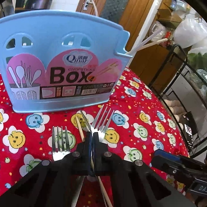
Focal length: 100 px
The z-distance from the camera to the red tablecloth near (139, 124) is 7.8 in.
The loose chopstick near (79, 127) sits 5.6 in from the camera.
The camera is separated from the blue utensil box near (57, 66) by 3.7 in.
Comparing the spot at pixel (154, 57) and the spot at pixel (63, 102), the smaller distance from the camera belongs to the spot at pixel (63, 102).
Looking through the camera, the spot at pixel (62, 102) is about 5.6 in away.
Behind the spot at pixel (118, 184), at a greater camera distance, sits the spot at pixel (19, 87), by 1.6 in.
